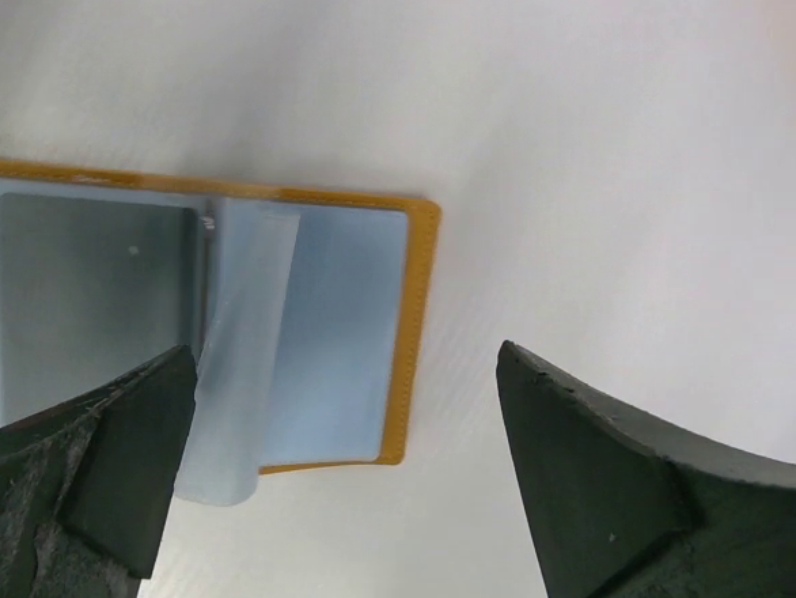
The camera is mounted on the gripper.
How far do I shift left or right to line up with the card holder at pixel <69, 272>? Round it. Left 8 centimetres.
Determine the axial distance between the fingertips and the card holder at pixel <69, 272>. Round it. Approximately 2 centimetres.
